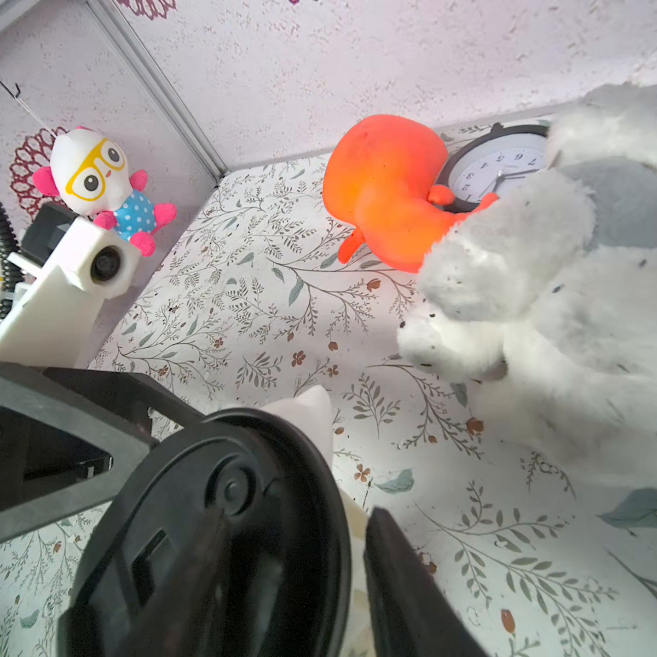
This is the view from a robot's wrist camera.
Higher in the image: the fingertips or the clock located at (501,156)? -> In the image, the clock located at (501,156) appears higher than the fingertips.
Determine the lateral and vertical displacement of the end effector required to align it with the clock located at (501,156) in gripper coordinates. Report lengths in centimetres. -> Move 19.0 cm to the right and 6.4 cm up.
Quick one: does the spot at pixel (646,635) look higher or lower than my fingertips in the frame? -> In the frame, the spot at pixel (646,635) appears lower than the fingertips.
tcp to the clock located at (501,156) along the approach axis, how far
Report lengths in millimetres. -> The clock located at (501,156): 317 mm.
